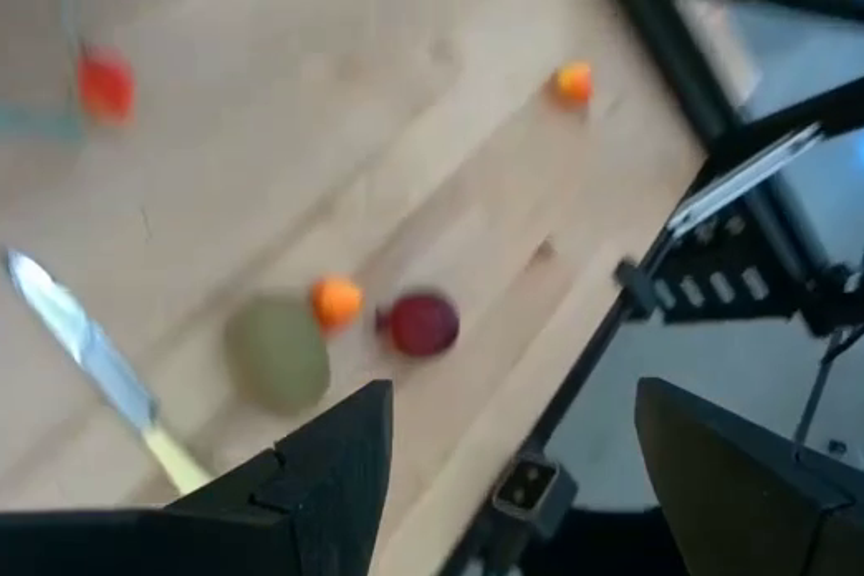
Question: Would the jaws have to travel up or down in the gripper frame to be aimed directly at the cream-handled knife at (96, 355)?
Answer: down

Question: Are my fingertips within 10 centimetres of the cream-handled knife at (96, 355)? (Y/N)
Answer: N

